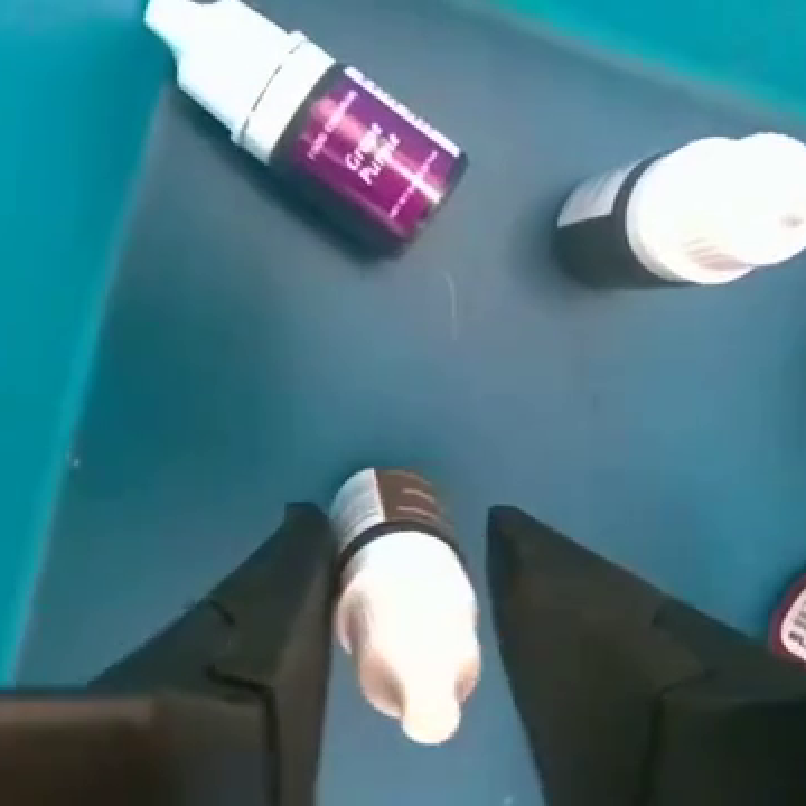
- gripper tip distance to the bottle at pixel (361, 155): 54 millimetres.
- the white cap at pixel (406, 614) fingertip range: 30 millimetres.
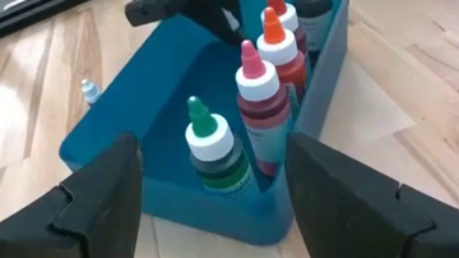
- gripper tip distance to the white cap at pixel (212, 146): 140 millimetres.
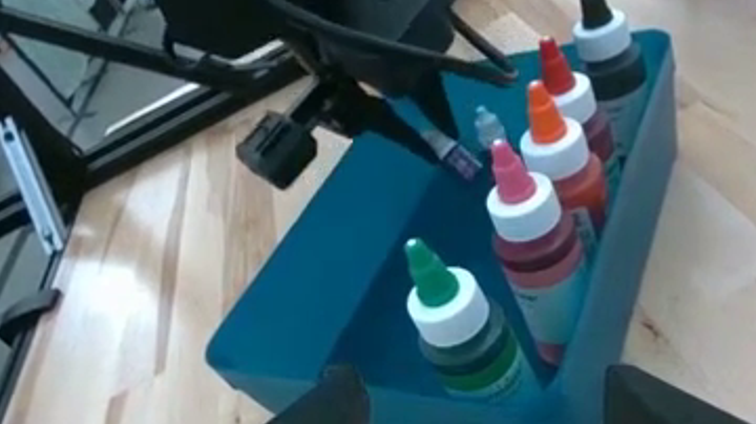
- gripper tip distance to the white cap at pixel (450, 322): 133 millimetres.
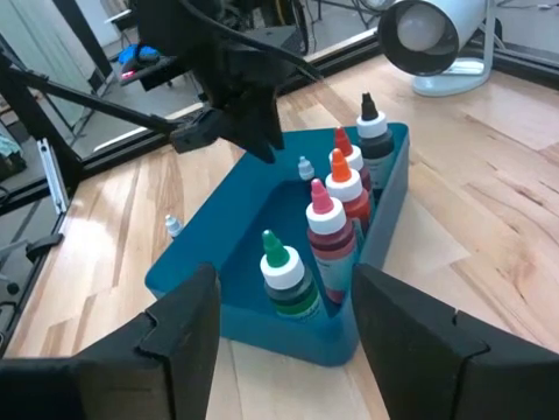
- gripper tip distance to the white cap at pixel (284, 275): 140 millimetres.
